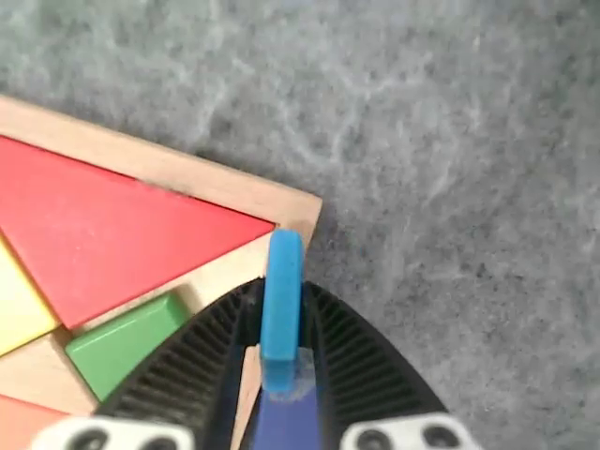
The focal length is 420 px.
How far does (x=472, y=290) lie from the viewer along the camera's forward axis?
0.14 m

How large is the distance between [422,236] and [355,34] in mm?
65

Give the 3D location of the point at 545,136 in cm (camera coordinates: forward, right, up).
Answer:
(13.1, 7.6, 2.6)

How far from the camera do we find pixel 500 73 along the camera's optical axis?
12.7 cm

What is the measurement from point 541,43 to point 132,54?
0.12 m

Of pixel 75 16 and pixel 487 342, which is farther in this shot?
pixel 487 342

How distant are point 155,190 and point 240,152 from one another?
0.03 m

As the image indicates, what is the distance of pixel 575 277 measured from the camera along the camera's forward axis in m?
0.14

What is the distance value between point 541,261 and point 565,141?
0.04 meters

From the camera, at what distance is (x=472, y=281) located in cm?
14.1

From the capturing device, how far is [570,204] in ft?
0.45

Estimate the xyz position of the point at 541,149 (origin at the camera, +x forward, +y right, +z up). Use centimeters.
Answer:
(13.2, 7.6, 2.2)

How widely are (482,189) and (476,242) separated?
1.7 centimetres

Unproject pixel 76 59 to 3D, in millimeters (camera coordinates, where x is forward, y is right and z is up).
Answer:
(123, -63, 46)

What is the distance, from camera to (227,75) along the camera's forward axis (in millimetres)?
125

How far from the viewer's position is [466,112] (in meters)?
0.13

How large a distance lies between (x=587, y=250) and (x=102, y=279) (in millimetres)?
152

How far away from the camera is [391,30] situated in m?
0.12

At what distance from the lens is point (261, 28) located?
0.12 metres
